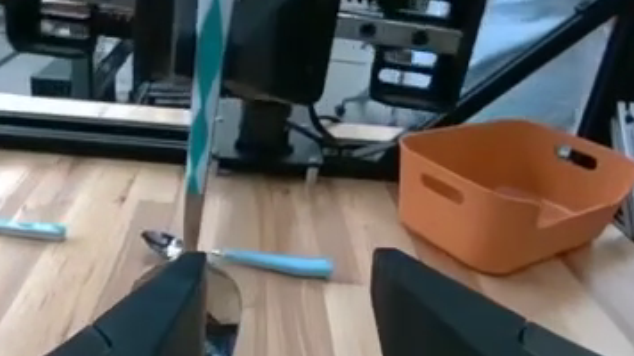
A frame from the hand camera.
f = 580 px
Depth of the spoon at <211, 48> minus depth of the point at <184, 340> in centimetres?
6.8

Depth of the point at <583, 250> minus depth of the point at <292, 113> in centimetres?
-10.3

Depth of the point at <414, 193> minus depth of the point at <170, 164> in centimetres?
-9.1

